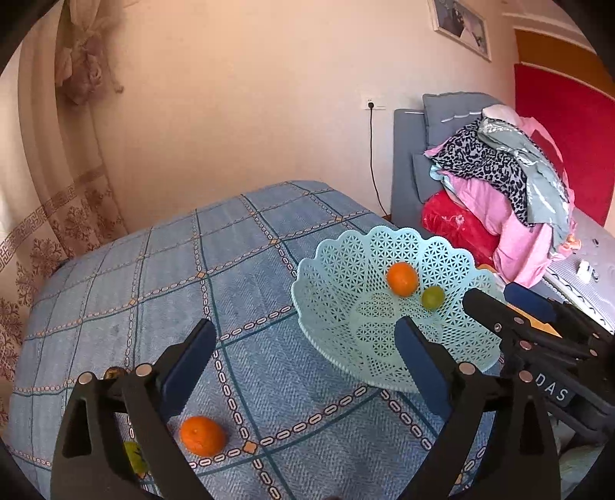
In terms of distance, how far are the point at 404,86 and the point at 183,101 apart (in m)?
1.351

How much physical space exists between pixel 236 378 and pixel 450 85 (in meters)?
2.224

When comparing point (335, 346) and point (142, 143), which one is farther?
point (142, 143)

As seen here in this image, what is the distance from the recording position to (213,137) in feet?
3.237

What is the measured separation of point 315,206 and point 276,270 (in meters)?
0.188

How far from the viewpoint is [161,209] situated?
3.433 feet

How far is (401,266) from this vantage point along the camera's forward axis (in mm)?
257

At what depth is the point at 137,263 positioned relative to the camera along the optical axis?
37.3cm

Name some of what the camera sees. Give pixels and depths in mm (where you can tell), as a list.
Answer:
- light blue lattice basket (346, 277): 276 mm
- dark fruit (113, 372)
- green fruit (433, 297): 227 mm
- blue checked bedspread (191, 269): 349 mm

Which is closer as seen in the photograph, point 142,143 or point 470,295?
point 470,295

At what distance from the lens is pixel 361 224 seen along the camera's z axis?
40.1 cm

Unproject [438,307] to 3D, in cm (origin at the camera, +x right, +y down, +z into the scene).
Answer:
(15.3, 6.2, 23.7)

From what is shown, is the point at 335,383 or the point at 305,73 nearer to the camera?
the point at 335,383

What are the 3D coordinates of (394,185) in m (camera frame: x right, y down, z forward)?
(0.638, -0.486, 1.548)

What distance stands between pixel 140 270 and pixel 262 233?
240 millimetres

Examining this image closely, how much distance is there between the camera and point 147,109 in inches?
30.08

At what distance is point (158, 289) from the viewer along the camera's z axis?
31.5 centimetres

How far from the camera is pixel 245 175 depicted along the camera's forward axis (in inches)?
45.65
